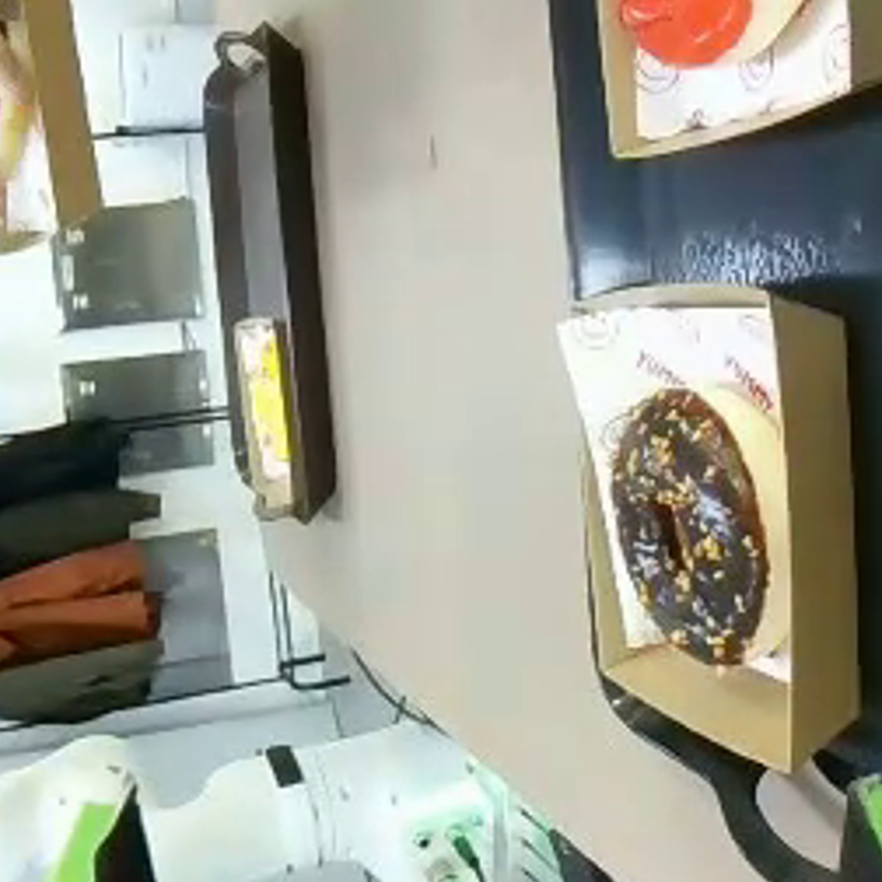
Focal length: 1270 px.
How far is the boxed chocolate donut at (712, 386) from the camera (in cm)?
41.9
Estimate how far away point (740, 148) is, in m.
0.406
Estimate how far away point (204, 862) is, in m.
1.076
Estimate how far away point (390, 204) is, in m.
0.762
